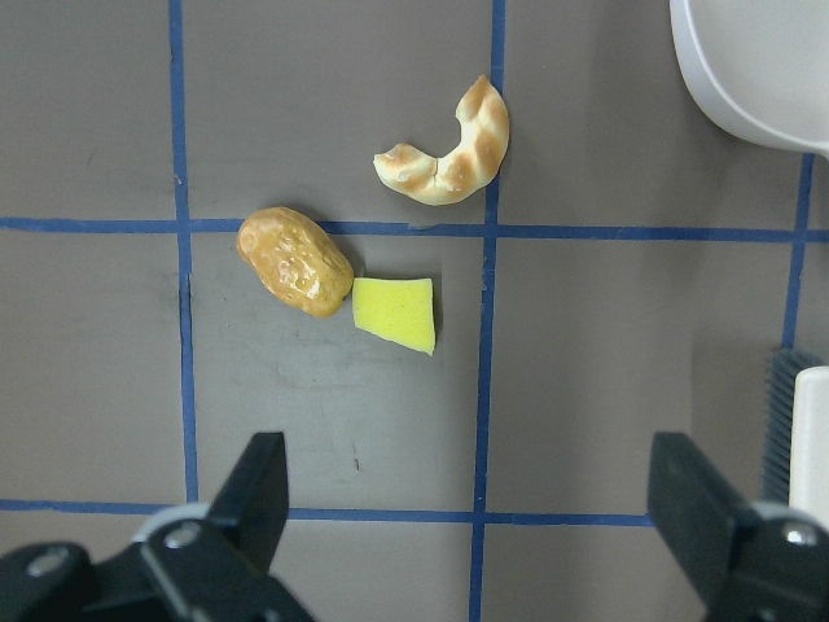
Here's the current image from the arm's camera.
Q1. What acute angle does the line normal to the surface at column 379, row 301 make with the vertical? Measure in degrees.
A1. 2 deg

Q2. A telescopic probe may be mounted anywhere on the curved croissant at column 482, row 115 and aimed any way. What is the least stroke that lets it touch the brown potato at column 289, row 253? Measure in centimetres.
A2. 5.7 cm

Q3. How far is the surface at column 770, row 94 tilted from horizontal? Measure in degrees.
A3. 0 deg

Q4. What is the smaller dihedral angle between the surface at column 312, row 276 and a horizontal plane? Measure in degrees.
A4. 4 deg

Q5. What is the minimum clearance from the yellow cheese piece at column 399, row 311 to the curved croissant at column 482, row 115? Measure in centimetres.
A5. 5.6 cm

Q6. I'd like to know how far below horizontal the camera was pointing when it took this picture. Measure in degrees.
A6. 82 deg

